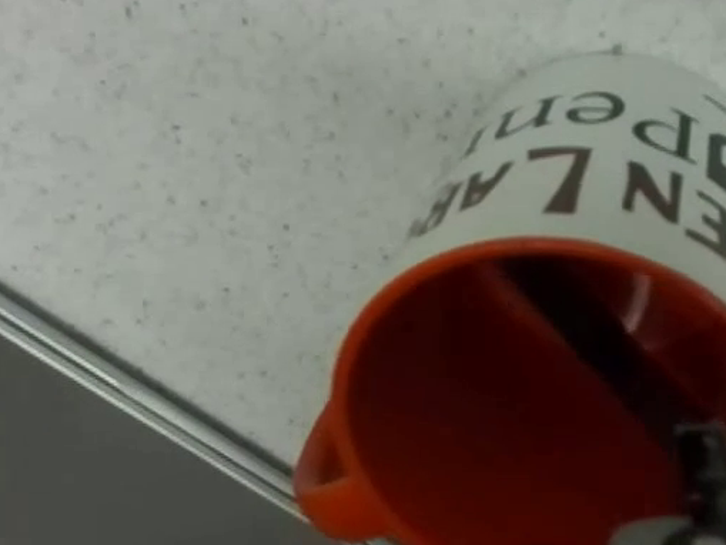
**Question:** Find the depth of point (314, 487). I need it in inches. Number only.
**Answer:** 9.3

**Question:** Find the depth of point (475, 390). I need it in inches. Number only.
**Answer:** 9.3

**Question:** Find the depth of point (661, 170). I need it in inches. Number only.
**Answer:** 7.4

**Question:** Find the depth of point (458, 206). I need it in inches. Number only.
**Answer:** 7.4

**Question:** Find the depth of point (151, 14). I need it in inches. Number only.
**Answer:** 10.9

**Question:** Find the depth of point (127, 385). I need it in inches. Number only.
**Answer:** 13.0

